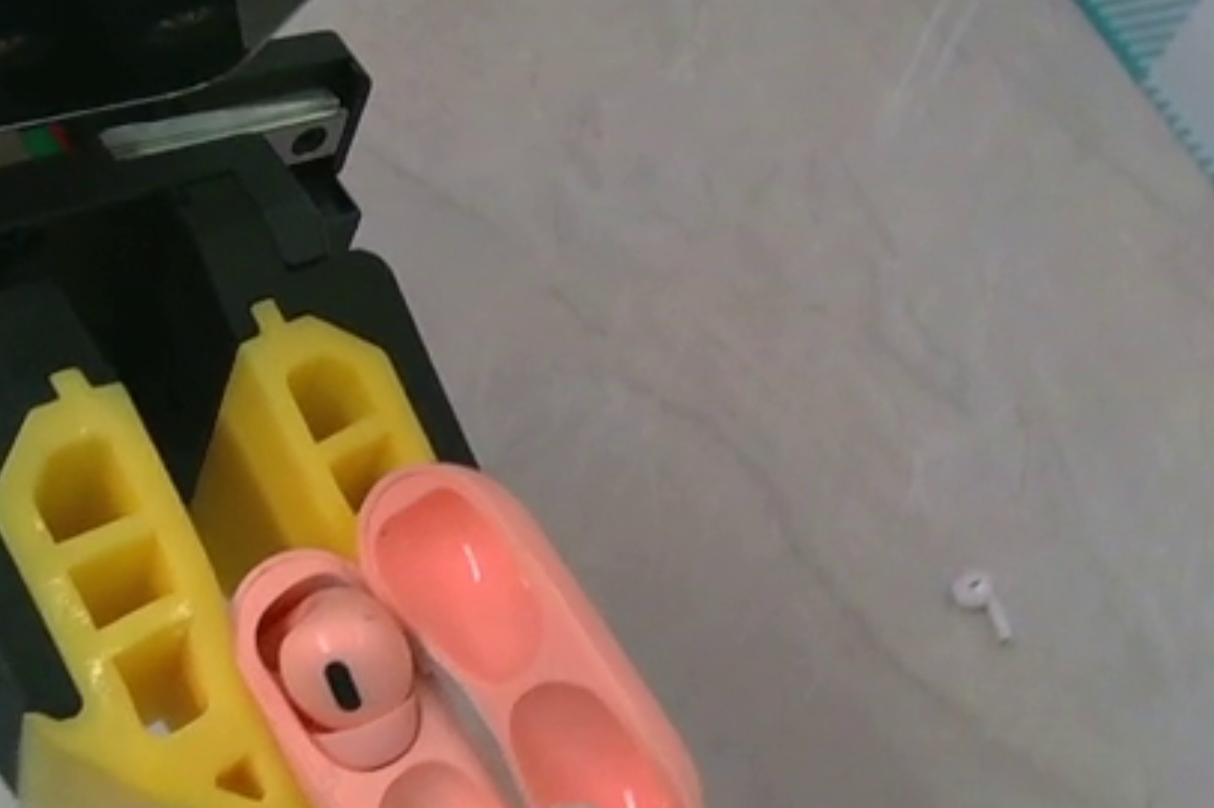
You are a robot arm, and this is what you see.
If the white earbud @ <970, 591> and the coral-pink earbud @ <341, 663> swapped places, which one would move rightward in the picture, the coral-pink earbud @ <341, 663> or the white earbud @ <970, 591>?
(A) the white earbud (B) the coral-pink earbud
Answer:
B
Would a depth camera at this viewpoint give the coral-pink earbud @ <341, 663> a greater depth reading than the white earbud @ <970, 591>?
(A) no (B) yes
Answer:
A
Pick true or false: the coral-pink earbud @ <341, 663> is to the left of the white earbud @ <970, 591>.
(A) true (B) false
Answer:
A
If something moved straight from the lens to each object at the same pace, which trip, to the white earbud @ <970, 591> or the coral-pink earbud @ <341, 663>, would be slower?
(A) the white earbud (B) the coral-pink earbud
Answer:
A
